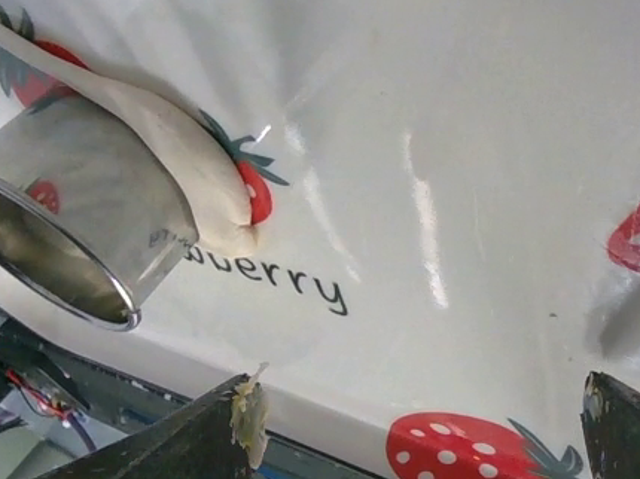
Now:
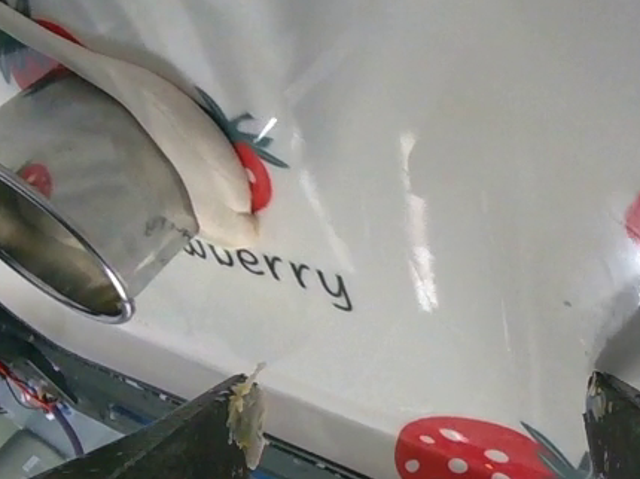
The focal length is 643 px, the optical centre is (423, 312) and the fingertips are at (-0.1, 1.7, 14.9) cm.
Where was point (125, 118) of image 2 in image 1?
[127, 134]
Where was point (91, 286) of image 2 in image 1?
[97, 295]
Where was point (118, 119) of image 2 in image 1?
[120, 135]
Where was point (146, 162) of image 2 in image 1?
[148, 177]
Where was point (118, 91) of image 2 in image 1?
[121, 111]
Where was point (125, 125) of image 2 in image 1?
[127, 141]
